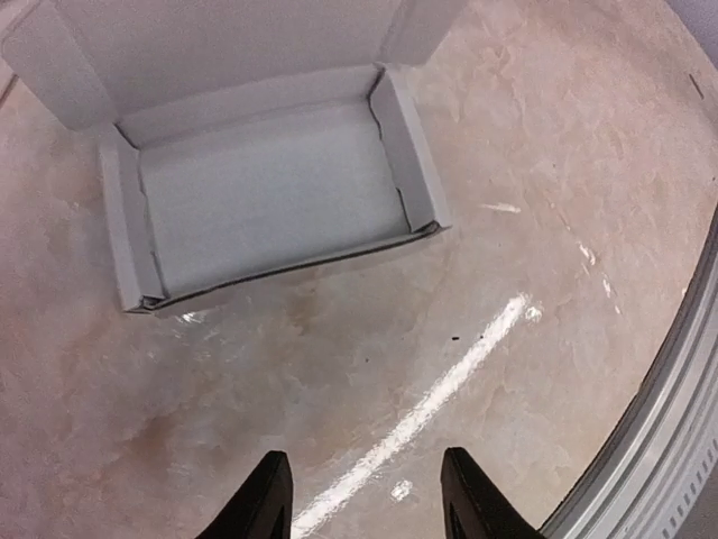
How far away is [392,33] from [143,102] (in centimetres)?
10.5

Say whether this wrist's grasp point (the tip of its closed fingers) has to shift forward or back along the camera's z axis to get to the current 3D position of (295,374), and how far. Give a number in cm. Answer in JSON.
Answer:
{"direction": "forward", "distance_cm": 7.1}

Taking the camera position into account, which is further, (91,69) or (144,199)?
(144,199)

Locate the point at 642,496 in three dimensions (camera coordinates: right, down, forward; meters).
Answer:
(0.196, 0.158, 0.195)

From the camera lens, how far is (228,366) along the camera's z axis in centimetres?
16.0

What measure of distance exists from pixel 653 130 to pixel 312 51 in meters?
0.280

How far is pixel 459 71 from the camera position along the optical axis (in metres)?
0.209

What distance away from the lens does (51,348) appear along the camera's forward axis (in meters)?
0.142

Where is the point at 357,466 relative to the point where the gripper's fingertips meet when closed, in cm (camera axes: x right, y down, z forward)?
(-0.3, 3.8, 7.0)

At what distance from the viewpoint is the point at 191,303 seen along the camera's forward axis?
16.1cm

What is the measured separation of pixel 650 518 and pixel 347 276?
0.925ft

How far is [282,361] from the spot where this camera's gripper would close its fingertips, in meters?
0.080

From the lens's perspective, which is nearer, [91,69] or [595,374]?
[91,69]

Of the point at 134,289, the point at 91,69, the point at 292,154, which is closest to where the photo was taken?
the point at 91,69

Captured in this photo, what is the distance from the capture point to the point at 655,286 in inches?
8.68

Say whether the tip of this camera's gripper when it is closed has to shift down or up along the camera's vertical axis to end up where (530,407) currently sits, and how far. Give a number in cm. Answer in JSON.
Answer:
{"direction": "down", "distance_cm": 2.1}

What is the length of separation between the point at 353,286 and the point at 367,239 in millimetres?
23

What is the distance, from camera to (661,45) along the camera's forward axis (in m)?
0.282

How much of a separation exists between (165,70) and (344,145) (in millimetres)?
92

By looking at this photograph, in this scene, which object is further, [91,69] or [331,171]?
[331,171]

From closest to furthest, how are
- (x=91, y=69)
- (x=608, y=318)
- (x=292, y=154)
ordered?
(x=91, y=69), (x=292, y=154), (x=608, y=318)

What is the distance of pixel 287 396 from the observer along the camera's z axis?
16.3 centimetres

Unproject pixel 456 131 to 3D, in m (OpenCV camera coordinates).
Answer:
(0.052, -0.074, 0.201)

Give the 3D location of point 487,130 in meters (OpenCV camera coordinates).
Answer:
(0.071, -0.078, 0.206)

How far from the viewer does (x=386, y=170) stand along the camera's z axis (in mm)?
188

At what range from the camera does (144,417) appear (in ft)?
0.486

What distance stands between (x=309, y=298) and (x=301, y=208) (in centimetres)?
4.1
